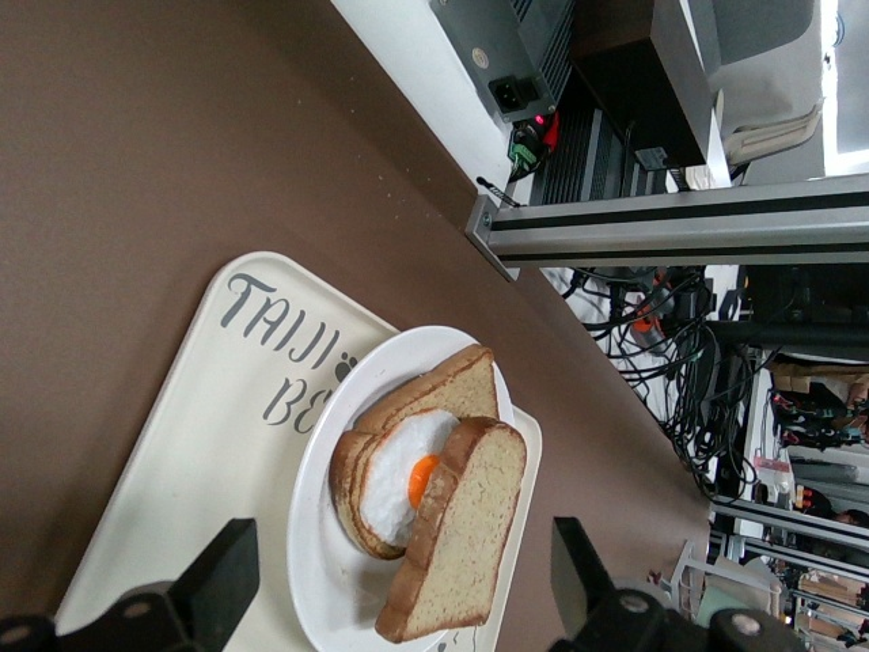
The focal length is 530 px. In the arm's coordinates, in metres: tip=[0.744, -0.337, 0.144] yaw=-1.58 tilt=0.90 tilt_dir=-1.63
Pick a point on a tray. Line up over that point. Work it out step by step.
Tray: at (273, 340)
Going straight down, the gripper lands at: (182, 441)
Error right in the image: about 0.056 m
Error up in the image: about 0.043 m
Image right, in the arm's axes = (cos(yaw), sin(yaw)) = (cos(-1.58), sin(-1.58)) = (-0.009, -1.000)
Image up, in the arm's axes = (-sin(yaw), cos(yaw)) = (1.000, -0.009)
Move = error right * image right + error up * image up = 0.056 * (-0.009, -1.000) + 0.043 * (1.000, -0.009) = (0.042, -0.056) m
New position = tip + move = (0.744, -0.337) + (0.042, -0.056) = (0.786, -0.393) m
Distance to move = sqrt(0.042^2 + (-0.056)^2) = 0.070 m
Lined up before moving (within 0.02 m)? 0.070 >= 0.02, so no
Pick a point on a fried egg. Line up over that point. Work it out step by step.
Fried egg: at (402, 462)
Going straight down, the gripper lands at: (182, 441)
Error right in the image: about 0.117 m
Error up in the image: about -0.039 m
Image right, in the arm's axes = (cos(yaw), sin(yaw)) = (cos(-1.58), sin(-1.58)) = (-0.009, -1.000)
Image up, in the arm's axes = (-sin(yaw), cos(yaw)) = (1.000, -0.009)
Move = error right * image right + error up * image up = 0.117 * (-0.009, -1.000) + (-0.039) * (1.000, -0.009) = (-0.040, -0.117) m
New position = tip + move = (0.744, -0.337) + (-0.040, -0.117) = (0.704, -0.454) m
Distance to move = sqrt((-0.040)^2 + (-0.117)^2) = 0.124 m
Lined up before moving (within 0.02 m)? 0.124 >= 0.02, so no
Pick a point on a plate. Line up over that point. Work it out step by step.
Plate: at (340, 584)
Going straight down, the gripper lands at: (182, 441)
Error right in the image: about 0.091 m
Error up in the image: about -0.121 m
Image right, in the arm's axes = (cos(yaw), sin(yaw)) = (cos(-1.58), sin(-1.58)) = (-0.009, -1.000)
Image up, in the arm's axes = (-sin(yaw), cos(yaw)) = (1.000, -0.009)
Move = error right * image right + error up * image up = 0.091 * (-0.009, -1.000) + (-0.121) * (1.000, -0.009) = (-0.122, -0.090) m
New position = tip + move = (0.744, -0.337) + (-0.122, -0.090) = (0.622, -0.427) m
Distance to move = sqrt((-0.122)^2 + (-0.090)^2) = 0.152 m
Lined up before moving (within 0.02 m)? 0.152 >= 0.02, so no
